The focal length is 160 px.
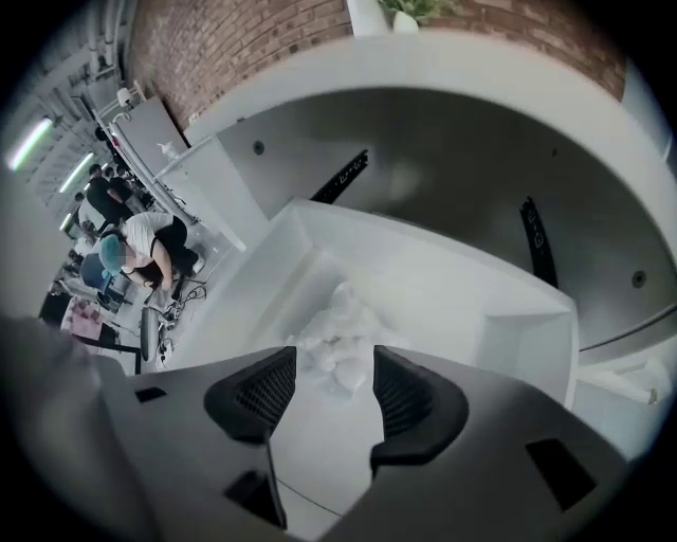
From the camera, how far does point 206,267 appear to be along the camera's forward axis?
41.95 inches

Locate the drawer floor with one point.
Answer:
(464, 307)

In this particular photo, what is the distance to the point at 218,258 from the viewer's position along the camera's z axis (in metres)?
1.089

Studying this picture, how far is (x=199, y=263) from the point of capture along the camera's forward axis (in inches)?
40.21

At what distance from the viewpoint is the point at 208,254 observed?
1.122m

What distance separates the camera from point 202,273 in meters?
1.043
